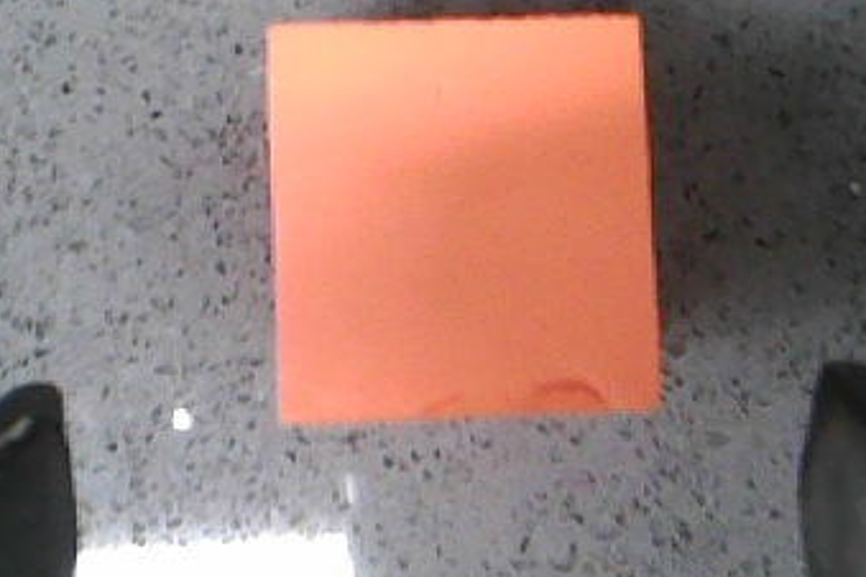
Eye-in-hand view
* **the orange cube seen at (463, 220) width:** 5.9 centimetres
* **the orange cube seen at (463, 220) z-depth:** 19.5 centimetres
